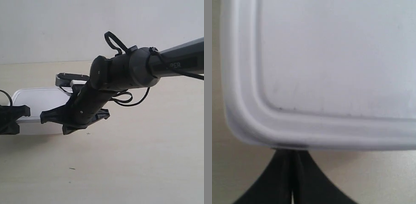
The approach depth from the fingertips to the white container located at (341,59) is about 7.8 cm.
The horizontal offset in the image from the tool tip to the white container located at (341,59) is 3.9 cm right.
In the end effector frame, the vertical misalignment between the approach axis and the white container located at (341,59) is 3.9 cm up.
